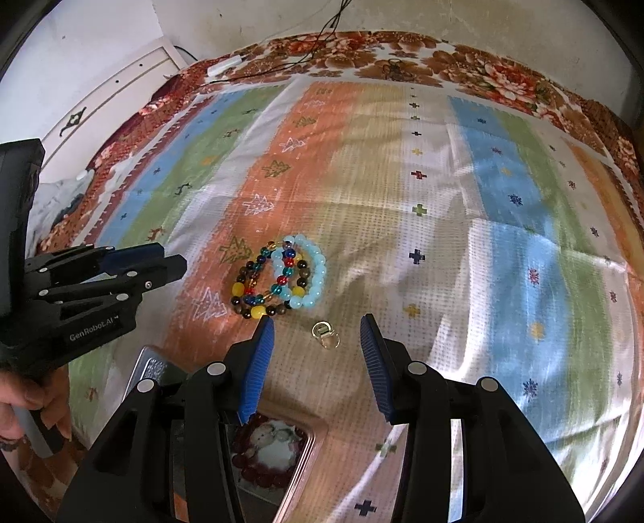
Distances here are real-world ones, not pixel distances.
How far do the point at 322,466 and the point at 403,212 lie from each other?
25.3 centimetres

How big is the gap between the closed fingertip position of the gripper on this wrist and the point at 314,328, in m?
0.082

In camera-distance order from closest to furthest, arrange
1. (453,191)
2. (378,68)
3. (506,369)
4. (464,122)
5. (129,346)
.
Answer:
(506,369), (129,346), (453,191), (464,122), (378,68)

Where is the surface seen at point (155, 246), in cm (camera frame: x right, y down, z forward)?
(-13.4, -1.4, 16.7)

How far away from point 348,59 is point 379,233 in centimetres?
63.9

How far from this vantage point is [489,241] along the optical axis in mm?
215

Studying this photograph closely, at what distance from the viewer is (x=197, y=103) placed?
55.1cm

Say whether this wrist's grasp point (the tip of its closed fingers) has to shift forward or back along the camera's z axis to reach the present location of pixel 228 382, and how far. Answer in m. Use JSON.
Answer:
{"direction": "back", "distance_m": 0.059}

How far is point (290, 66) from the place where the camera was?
0.569 metres

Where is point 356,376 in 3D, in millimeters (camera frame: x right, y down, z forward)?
(28, 90, 182)

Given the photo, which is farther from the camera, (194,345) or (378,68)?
(378,68)

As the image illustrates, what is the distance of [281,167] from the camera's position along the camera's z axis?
0.325 metres

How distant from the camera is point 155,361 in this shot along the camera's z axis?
15.2cm

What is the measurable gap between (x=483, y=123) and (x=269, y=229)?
444mm

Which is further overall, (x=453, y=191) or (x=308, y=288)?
(x=453, y=191)

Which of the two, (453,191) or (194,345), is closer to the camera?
(194,345)

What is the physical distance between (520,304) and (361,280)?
0.546 ft

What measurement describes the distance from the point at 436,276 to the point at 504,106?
570mm

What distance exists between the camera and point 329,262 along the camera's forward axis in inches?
9.42

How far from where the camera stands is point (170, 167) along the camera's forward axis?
1.237 feet

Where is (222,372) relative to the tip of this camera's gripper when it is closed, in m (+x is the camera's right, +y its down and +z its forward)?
(-0.034, 0.000, -0.056)

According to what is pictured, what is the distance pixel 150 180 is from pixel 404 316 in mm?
478

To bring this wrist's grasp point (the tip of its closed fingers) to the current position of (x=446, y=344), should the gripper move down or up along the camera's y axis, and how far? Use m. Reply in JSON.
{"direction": "down", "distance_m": 0.031}

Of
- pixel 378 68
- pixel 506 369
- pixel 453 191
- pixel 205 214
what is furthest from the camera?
pixel 378 68

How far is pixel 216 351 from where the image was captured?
0.674 feet

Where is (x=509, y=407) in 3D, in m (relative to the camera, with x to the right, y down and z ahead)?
(0.058, 0.044, 0.049)

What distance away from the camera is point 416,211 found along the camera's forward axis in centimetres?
25.2
